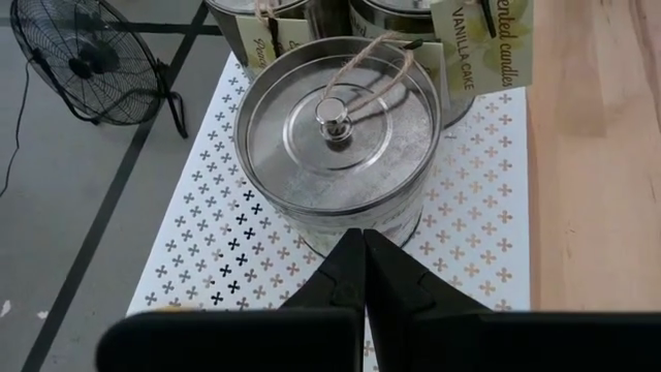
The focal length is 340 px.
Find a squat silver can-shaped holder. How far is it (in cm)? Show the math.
Location: (336, 160)
Endpoints: (239, 157), (439, 132)
Apparent size = sqrt((439 - 239)**2 + (157 - 132)**2) = 202 px
True size ~ 7.4 cm
Distance from the camera = focal length * true size / apparent size = 340 * 7.4 / 202 = 12.5 cm
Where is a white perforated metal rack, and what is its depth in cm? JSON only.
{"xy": [232, 261], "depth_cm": 19.7}
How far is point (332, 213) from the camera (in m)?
0.117
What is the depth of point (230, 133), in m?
0.235
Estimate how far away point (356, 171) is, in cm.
12.0
